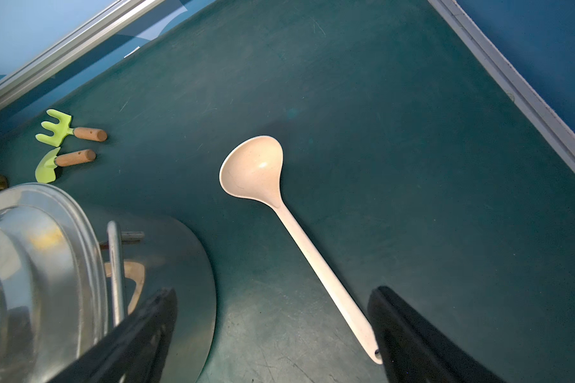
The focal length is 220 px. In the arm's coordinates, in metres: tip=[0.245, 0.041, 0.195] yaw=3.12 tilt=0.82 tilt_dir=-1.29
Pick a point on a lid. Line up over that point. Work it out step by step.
Lid: pixel (35, 313)
Where the gripper would land: (314, 274)
Offset right in the image ≈ -0.164 m
Offset up in the image ≈ -0.016 m
Image right, in the arm's axes = (cos(yaw), sin(yaw)) = (cos(3.12), sin(3.12)) = (-1.000, 0.022)
Image up, in the arm's axes = (-sin(yaw), cos(yaw)) = (-0.022, -1.000)
Move = offset right * image right + offset up * image up = -0.164 * (-1.000, 0.022) + (-0.016) * (-0.022, -1.000) = (0.164, 0.012) m
New position = tip + move = (0.245, 0.041) + (0.164, 0.012) = (0.409, 0.053) m
Distance to move = sqrt(0.164^2 + 0.012^2) = 0.164 m
Lined up before moving (within 0.02 m)? 0.164 >= 0.02, so no
